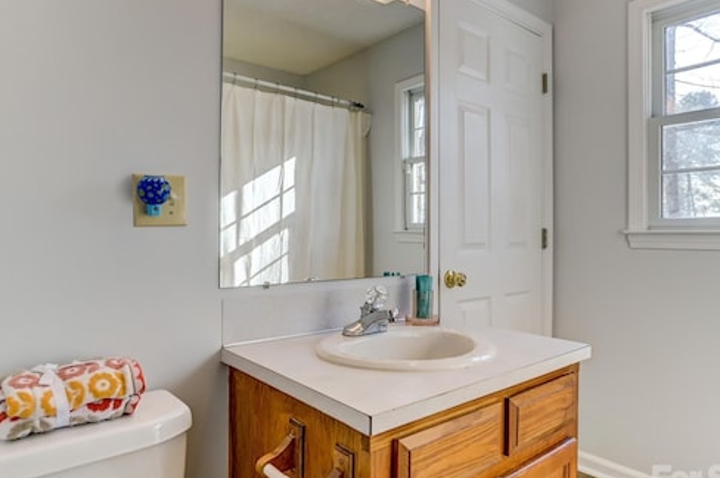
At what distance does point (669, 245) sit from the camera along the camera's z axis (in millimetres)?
1995

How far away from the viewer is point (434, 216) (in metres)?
1.76

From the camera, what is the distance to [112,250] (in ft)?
3.46

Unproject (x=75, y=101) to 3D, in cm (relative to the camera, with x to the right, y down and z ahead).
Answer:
(-62, -30, 101)

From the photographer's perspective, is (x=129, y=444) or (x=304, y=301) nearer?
(x=129, y=444)

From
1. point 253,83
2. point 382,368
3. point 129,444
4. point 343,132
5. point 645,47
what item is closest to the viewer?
point 129,444

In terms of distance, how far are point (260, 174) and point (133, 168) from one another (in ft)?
1.12

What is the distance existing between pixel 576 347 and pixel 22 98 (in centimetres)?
146

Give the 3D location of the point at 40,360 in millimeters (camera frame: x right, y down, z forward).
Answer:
(-673, 256, 961)

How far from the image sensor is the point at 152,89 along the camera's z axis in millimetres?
1113

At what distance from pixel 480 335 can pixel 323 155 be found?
2.33 ft

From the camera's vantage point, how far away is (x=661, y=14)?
2077 mm

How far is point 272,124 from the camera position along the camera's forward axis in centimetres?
134

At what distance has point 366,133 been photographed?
160 cm

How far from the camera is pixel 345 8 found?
1.53 m

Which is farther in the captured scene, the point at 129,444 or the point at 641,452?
the point at 641,452

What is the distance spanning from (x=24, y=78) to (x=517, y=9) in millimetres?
1935

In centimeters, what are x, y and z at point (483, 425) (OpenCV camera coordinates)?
(26, 40, 104)

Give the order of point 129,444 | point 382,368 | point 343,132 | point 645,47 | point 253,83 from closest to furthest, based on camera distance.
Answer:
point 129,444 < point 382,368 < point 253,83 < point 343,132 < point 645,47

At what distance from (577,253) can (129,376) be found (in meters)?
2.01

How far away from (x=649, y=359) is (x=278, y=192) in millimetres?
1750

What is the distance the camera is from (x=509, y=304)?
2.11 meters

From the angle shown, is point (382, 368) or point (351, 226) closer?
point (382, 368)
